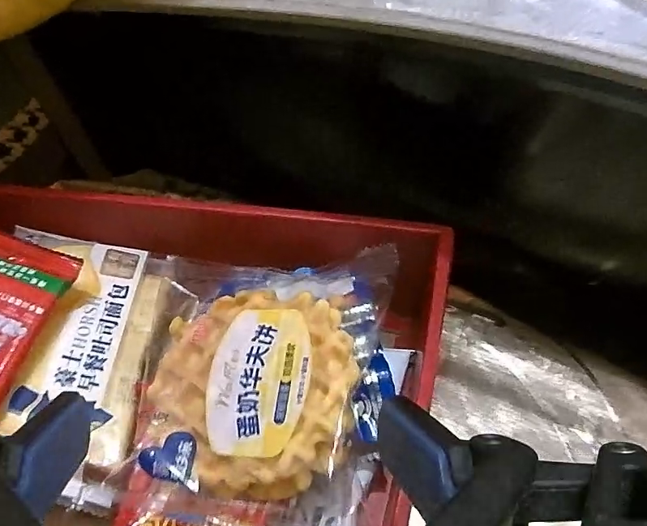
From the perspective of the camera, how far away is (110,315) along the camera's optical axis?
25.8cm

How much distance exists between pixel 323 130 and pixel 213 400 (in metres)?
0.137

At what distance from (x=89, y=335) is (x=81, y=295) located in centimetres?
2.3

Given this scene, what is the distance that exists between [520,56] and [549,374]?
0.162 m

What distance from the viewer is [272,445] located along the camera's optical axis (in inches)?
7.34

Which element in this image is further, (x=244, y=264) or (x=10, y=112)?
(x=10, y=112)

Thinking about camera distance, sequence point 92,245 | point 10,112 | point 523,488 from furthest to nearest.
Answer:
1. point 10,112
2. point 92,245
3. point 523,488

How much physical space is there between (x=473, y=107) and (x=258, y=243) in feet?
0.386

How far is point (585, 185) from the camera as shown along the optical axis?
0.723 ft

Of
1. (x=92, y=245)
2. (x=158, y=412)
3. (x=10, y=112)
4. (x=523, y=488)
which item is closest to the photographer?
(x=523, y=488)

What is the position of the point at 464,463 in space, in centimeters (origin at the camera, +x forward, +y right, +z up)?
(9.6, 2.5, -3.3)

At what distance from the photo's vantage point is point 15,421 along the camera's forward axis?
8.51 inches

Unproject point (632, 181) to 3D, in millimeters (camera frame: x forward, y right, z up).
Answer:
(206, 118, 30)

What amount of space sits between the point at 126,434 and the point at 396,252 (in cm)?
13.5

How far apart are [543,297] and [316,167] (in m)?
0.134

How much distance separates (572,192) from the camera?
0.228 m

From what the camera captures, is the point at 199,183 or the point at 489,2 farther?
the point at 199,183

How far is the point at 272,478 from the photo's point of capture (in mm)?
184

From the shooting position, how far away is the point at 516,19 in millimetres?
183

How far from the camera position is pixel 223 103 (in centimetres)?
29.1

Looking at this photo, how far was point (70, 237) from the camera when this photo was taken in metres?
0.283

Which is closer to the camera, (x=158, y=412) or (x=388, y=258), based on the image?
(x=158, y=412)

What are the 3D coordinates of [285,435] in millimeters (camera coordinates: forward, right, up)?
(188, -11, -55)
